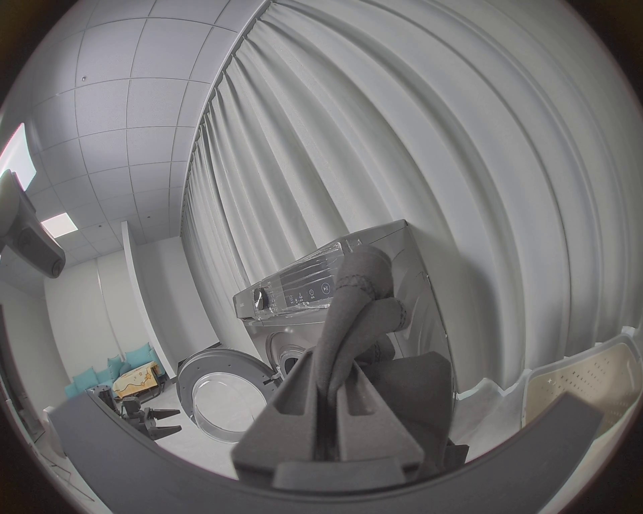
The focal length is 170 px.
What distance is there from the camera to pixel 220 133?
1255 millimetres

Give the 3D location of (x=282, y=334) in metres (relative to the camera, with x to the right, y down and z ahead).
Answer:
(-0.114, 0.222, 0.463)

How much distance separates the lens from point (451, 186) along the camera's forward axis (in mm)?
453

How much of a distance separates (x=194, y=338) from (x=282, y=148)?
4369 mm

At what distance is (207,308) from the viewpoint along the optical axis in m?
3.270

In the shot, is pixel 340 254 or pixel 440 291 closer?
pixel 340 254

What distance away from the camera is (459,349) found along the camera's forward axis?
20.37 inches

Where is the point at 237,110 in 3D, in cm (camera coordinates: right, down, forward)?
(-64.7, -112.4, 99.7)

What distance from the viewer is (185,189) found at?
2.455m

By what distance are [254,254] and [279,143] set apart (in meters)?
0.829

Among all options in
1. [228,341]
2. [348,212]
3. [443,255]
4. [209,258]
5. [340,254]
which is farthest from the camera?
[228,341]

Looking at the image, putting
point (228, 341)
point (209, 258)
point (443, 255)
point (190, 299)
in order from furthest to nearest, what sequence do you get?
1. point (190, 299)
2. point (228, 341)
3. point (209, 258)
4. point (443, 255)

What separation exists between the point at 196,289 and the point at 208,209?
2.885 meters

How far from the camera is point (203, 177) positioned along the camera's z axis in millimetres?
1672

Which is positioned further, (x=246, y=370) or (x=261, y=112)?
(x=261, y=112)

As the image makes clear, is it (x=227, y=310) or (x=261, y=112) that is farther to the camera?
(x=227, y=310)

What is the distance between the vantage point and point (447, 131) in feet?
1.305

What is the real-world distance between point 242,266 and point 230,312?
106.5 cm

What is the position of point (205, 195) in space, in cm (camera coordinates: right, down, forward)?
(-131.5, -69.2, 167.4)

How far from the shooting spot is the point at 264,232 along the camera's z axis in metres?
1.089

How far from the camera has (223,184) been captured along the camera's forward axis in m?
1.335

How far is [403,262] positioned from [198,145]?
2669mm

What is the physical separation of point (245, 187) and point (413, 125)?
1.059 metres
